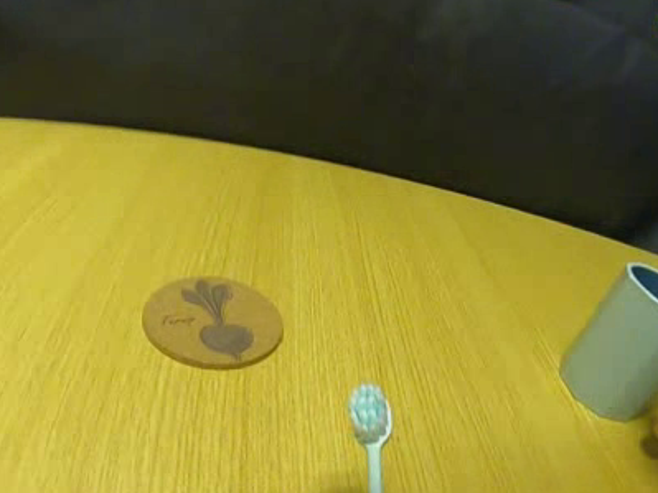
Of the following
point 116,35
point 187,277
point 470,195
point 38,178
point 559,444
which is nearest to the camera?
point 559,444

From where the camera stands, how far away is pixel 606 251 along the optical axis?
0.628 meters

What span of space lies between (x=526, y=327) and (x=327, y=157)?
0.330 metres

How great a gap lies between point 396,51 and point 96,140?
0.336 meters

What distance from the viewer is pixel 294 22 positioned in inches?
20.31

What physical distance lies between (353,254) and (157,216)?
16.4 cm

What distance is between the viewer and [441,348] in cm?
34.2

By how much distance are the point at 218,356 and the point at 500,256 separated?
33.3cm

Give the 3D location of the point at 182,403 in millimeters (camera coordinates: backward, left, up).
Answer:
(-243, 74, -84)

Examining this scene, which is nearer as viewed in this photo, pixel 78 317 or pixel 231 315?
pixel 78 317

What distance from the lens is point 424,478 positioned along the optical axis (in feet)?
0.764

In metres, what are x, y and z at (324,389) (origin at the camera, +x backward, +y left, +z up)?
(-0.278, 0.003, -0.088)

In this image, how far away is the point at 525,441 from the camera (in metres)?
0.274

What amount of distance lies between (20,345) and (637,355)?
36.7cm

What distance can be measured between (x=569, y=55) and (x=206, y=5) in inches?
15.79

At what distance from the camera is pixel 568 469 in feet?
0.850

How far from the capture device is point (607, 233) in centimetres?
68.5

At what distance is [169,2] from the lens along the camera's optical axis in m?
0.487

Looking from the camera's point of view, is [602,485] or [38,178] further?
[38,178]

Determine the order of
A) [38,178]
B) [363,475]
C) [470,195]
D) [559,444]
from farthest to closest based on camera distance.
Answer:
[470,195] > [38,178] > [559,444] > [363,475]

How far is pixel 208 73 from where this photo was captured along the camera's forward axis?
0.540 metres

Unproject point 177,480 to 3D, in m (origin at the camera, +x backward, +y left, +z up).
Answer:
(-0.199, 0.068, -0.109)

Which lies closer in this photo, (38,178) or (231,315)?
(231,315)
